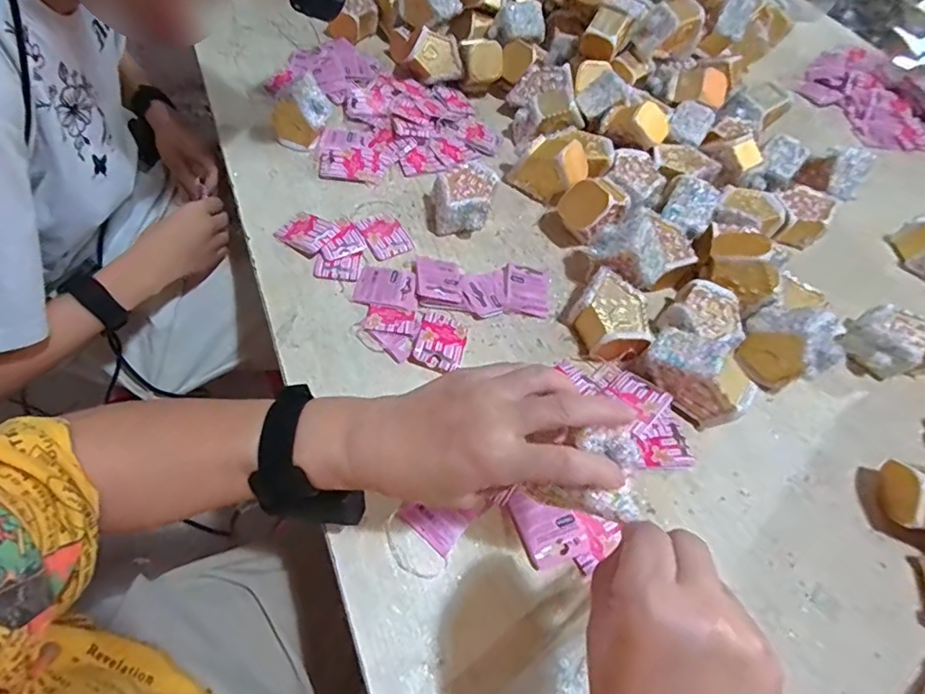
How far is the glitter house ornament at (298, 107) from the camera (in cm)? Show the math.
Endpoints: (276, 138), (329, 99)
True span ≈ 7.8 cm
Span in pixels = √((329 − 276)² + (138 − 99)²) = 66 px
Focal length ≈ 530 px
Distance = focal length × true span / span in pixels = 530 × 7.8 / 66 = 62.6 cm
